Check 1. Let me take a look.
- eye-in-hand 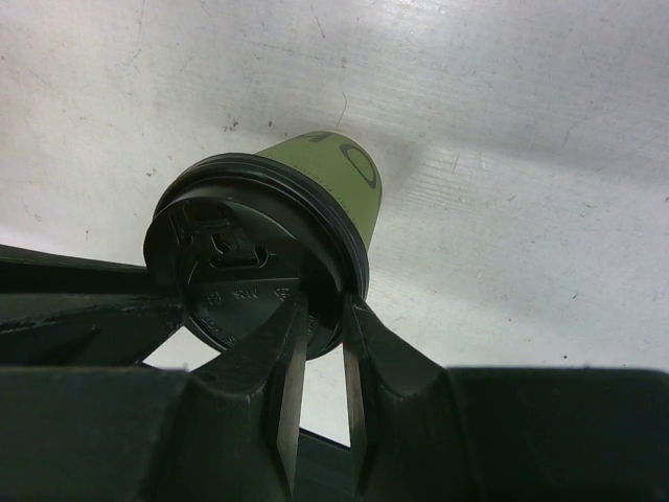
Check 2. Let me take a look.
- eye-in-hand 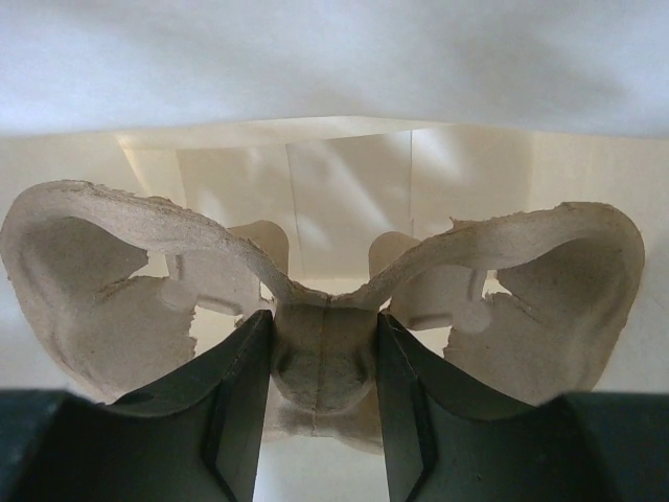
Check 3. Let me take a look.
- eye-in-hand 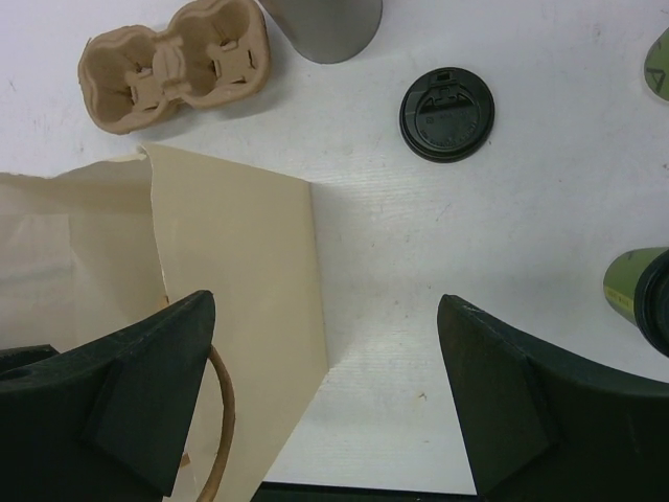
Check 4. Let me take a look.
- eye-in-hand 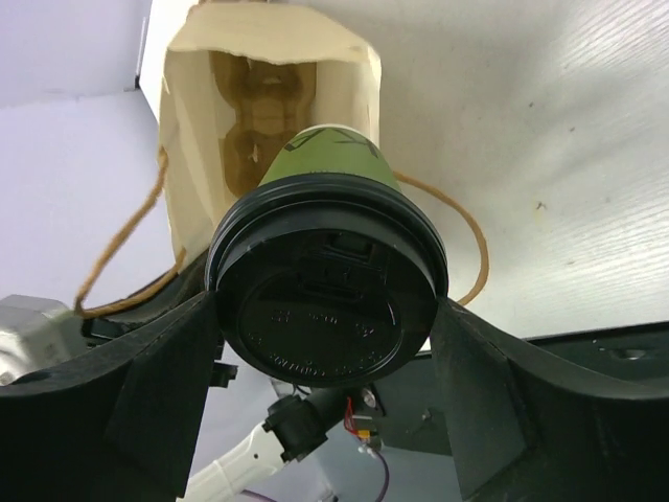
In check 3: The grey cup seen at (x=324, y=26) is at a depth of 35.7 cm.
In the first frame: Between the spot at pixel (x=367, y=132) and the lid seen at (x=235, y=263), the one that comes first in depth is the lid seen at (x=235, y=263).
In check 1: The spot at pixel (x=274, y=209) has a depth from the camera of 13.3 cm.
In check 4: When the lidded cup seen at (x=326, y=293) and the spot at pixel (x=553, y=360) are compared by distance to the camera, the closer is the spot at pixel (x=553, y=360).
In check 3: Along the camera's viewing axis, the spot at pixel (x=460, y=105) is 38.6 cm out.
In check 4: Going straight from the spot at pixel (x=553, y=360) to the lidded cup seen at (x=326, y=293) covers 7.1 cm.
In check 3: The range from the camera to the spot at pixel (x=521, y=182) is 39.6 cm.
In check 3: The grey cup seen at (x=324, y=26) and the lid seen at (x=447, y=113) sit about 13.7 cm from each other.
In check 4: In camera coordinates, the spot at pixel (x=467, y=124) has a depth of 34.3 cm.
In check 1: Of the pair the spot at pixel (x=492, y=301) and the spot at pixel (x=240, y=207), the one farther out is the spot at pixel (x=492, y=301).
